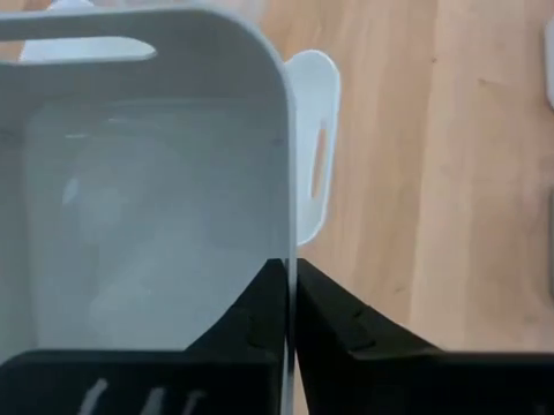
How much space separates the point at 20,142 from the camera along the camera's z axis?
161 millimetres

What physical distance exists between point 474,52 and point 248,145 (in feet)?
1.071

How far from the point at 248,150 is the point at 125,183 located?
0.058 m

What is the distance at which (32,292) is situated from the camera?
167 millimetres

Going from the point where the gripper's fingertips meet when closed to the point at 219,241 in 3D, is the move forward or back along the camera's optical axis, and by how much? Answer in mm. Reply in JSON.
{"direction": "forward", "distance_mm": 56}

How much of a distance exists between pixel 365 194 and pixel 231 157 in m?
0.180

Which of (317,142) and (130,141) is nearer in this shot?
(130,141)

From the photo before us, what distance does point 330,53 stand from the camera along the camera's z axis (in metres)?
0.353

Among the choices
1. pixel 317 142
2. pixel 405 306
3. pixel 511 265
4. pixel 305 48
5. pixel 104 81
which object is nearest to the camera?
pixel 104 81

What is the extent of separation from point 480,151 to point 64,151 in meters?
0.335

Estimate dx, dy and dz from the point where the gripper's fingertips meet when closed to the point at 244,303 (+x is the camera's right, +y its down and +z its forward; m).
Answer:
(-0.008, 0.000, -0.034)

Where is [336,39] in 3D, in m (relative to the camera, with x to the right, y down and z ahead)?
(0.055, -0.158, 0.358)

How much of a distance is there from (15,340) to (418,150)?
32.0 cm

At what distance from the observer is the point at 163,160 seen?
162 mm

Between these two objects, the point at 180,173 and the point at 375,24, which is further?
the point at 375,24

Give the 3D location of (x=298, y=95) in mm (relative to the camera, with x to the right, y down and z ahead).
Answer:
(15, -83, 281)

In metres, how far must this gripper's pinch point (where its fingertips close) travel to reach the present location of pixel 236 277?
0.061

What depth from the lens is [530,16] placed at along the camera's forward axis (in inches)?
16.08

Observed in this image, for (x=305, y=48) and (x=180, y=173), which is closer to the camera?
(x=180, y=173)

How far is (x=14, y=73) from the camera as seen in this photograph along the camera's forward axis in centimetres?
14.0

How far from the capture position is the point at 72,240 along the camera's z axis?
0.166 metres

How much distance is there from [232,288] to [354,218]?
0.166 m

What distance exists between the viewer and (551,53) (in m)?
0.387

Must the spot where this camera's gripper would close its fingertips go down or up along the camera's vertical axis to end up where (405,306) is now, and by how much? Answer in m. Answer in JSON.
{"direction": "down", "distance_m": 0.056}

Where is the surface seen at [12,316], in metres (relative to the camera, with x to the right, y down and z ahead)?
(-0.122, 0.050, 0.161)

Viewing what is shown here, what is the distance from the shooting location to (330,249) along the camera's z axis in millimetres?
297

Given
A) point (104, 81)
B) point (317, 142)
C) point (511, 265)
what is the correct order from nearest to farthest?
point (104, 81), point (317, 142), point (511, 265)
